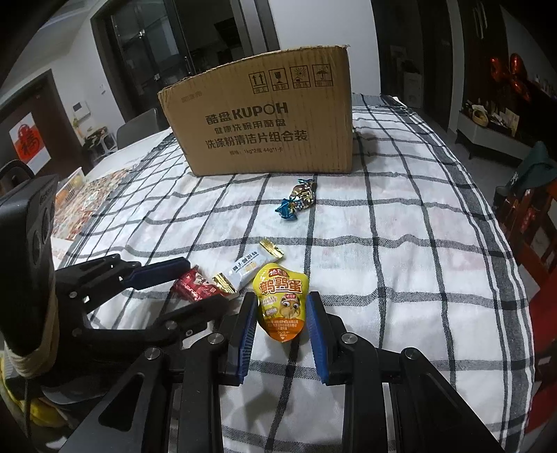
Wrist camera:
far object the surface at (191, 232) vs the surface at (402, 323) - The surface at (191, 232).
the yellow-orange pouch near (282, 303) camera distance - 11.6 cm.
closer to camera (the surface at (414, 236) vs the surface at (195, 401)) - The surface at (195, 401).
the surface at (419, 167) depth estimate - 22.7 cm.
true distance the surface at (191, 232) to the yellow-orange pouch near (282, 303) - 15.5 cm.
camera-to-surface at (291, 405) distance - 10.3 cm.
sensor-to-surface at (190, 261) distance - 19.7 cm.
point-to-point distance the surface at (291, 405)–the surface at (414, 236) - 16.4 cm.
